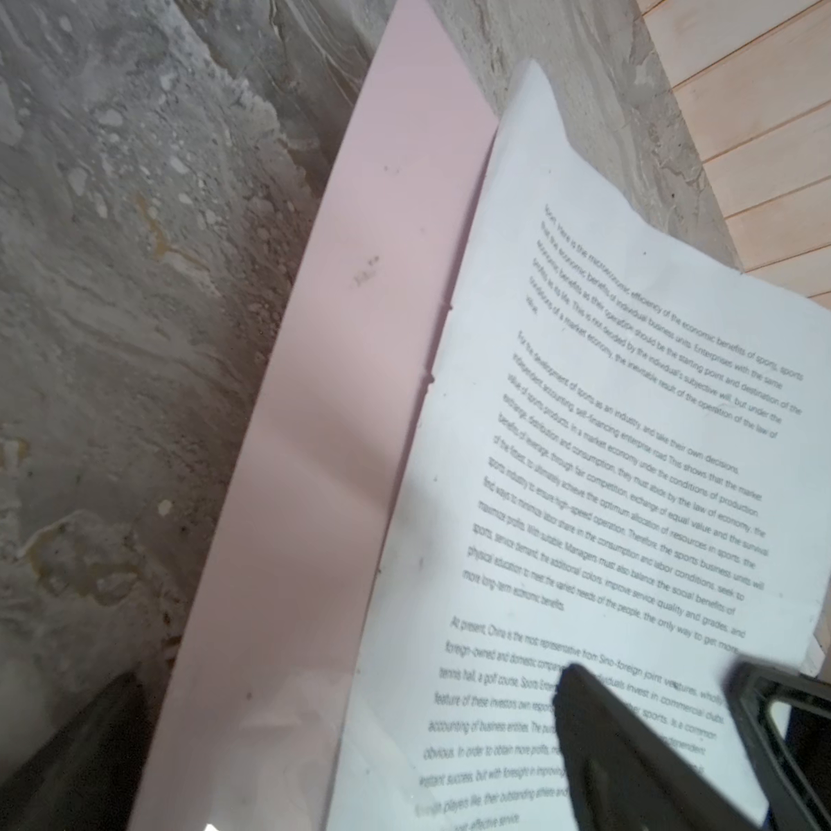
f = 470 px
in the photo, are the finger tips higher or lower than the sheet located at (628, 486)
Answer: lower
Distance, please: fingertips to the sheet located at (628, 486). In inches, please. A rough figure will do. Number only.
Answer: 5
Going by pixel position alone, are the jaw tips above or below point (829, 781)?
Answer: above
